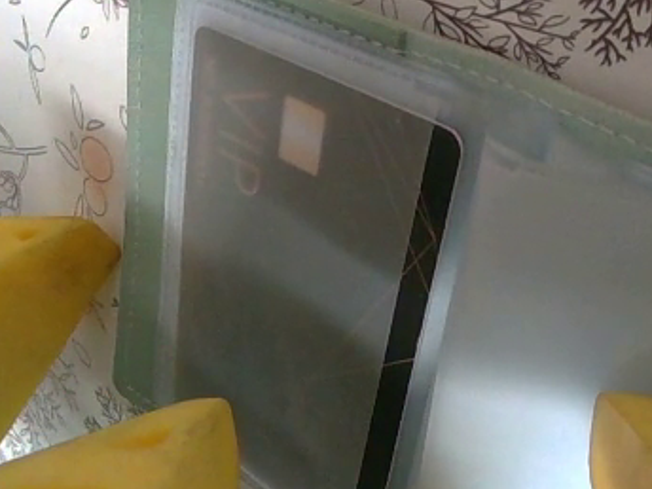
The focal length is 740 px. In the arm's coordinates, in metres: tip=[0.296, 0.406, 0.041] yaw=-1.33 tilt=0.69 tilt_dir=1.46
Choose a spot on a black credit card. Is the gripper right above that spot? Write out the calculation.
Black credit card: pixel (317, 184)
Going straight down, the gripper lands at: (483, 375)
Offset right in the picture: about -0.029 m
Offset up in the picture: about 0.025 m
Picture right, in the arm's axes = (cos(yaw), sin(yaw)) = (cos(-1.33), sin(-1.33)) = (0.238, -0.971)
Picture up, in the arm's axes = (-sin(yaw), cos(yaw)) = (0.971, 0.238)
Move = offset right * picture right + offset up * picture up = -0.029 * (0.238, -0.971) + 0.025 * (0.971, 0.238) = (0.017, 0.034) m
New position = tip + move = (0.296, 0.406) + (0.017, 0.034) = (0.313, 0.440) m
Length of the move = sqrt(0.017^2 + 0.034^2) = 0.038 m
Lined up (within 0.02 m)? 0.038 >= 0.02, so no
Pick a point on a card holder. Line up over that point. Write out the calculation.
Card holder: pixel (620, 256)
Going straight down, the gripper lands at: (483, 375)
Offset right in the picture: about 0.019 m
Offset up in the picture: about 0.021 m
Picture right, in the arm's axes = (cos(yaw), sin(yaw)) = (cos(-1.33), sin(-1.33)) = (0.238, -0.971)
Picture up, in the arm's axes = (-sin(yaw), cos(yaw)) = (0.971, 0.238)
Move = offset right * picture right + offset up * picture up = 0.019 * (0.238, -0.971) + 0.021 * (0.971, 0.238) = (0.025, -0.013) m
New position = tip + move = (0.296, 0.406) + (0.025, -0.013) = (0.321, 0.393) m
Length of the move = sqrt(0.025^2 + (-0.013)^2) = 0.028 m
Lined up already (within 0.02 m)? 0.028 >= 0.02, so no
